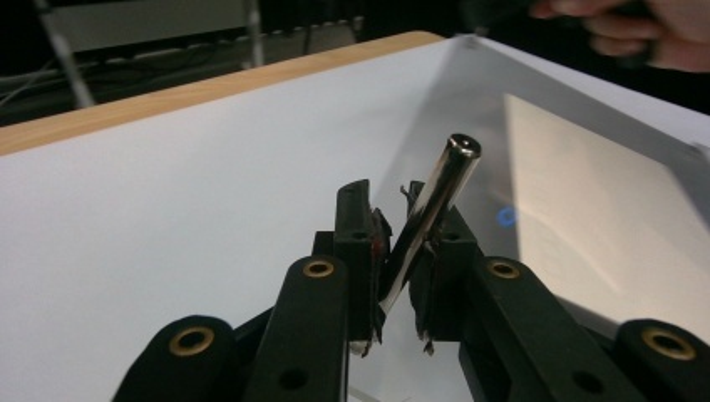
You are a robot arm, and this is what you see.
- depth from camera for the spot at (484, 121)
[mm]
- Looks like 376 millimeters.
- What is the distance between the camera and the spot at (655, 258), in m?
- Its depth is about 0.242 meters.
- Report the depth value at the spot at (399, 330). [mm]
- Estimated at 193 millimeters.
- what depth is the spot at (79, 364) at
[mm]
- Maybe 168 millimeters.
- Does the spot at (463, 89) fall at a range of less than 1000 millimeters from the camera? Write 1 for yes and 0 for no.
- 1
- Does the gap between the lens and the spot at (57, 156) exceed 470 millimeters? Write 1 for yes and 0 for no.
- 0
